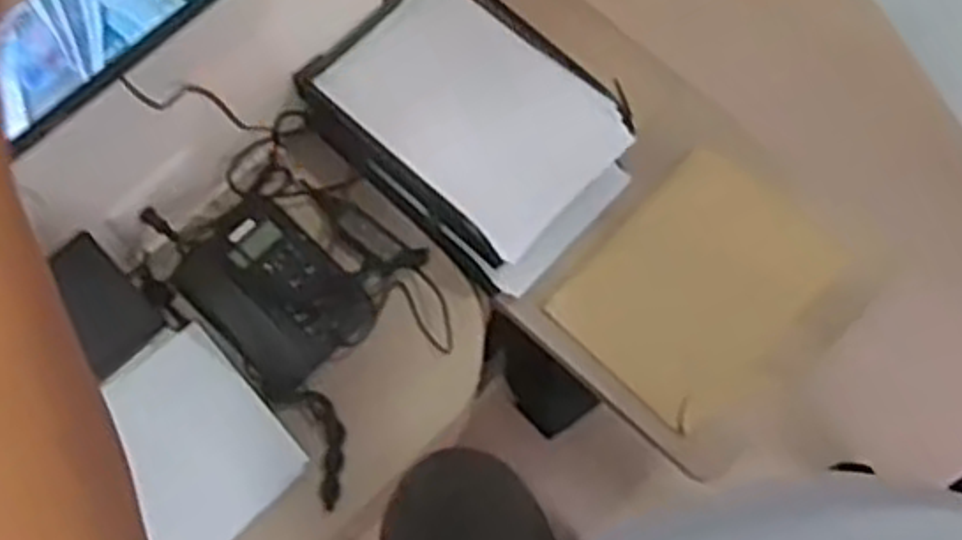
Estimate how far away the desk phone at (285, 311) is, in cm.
120.4
